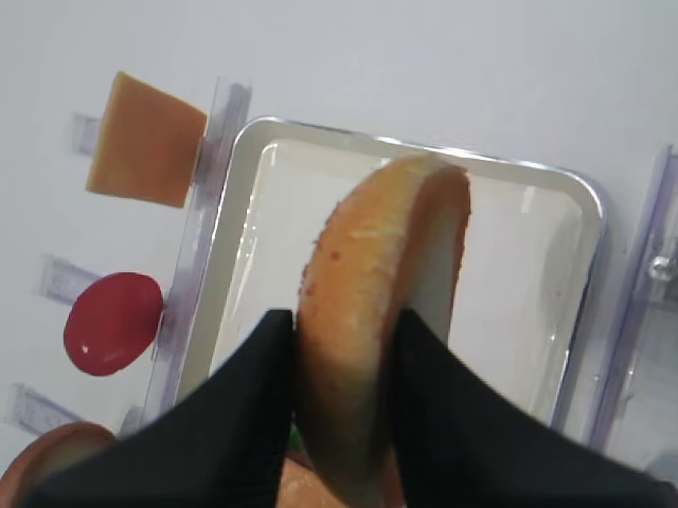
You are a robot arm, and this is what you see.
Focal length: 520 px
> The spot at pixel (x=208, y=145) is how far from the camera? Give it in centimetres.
41.6 centimetres.
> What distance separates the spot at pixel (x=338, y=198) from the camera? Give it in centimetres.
37.5 centimetres.
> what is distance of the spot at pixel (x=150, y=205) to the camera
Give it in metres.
0.446 metres.
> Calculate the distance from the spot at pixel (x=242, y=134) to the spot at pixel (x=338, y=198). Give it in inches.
3.4 inches.
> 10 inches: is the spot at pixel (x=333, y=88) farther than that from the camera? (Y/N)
Y.
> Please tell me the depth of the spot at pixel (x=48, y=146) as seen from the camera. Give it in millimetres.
500 millimetres.
